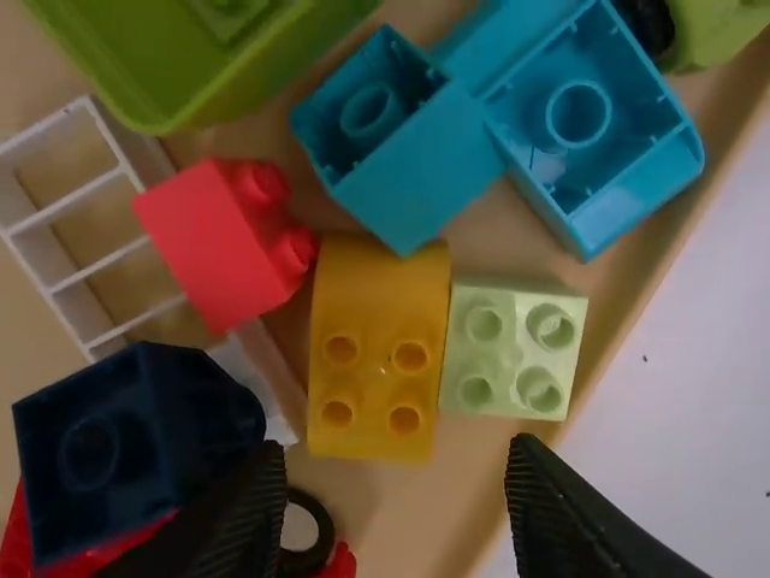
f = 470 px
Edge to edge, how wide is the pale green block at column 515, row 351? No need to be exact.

31 millimeters

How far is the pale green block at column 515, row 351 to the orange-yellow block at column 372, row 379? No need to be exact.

35 millimeters

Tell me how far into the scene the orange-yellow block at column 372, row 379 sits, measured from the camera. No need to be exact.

113 millimeters

